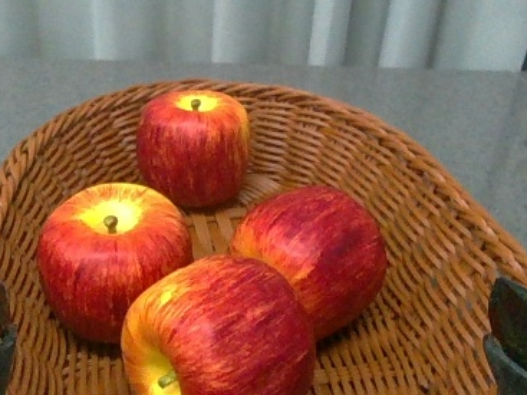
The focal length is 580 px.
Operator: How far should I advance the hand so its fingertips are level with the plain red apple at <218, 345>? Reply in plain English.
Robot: The plain red apple at <218, 345> is 5.9 centimeters ahead.
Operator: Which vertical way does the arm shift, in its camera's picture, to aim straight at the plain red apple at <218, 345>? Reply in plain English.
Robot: Down, as the camera sees it.
